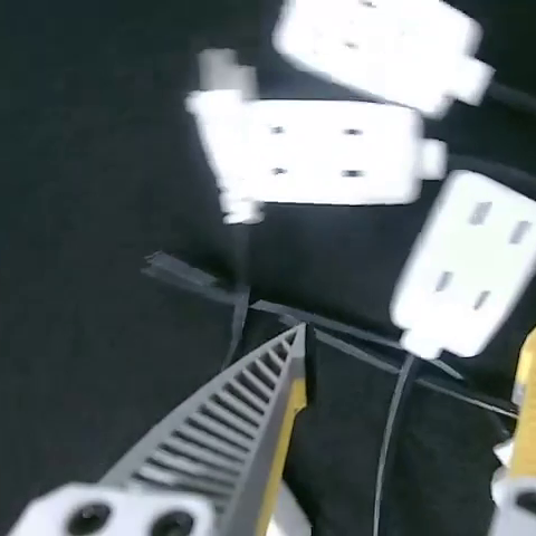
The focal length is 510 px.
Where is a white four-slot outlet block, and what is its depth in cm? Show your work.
Location: (475, 260)
Edge pixels: (426, 359), (510, 189)
Apparent size = √((510 − 426)² + (359 − 189)²) = 190 px
Actual size ≈ 5.7 cm
Distance from the camera = focal length × actual size / apparent size = 510 × 5.7 / 190 = 15.3 cm
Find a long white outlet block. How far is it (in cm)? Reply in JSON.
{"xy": [328, 151], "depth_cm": 14.8}
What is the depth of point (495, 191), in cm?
14.0
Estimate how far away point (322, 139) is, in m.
0.148
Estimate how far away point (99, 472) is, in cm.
19.2
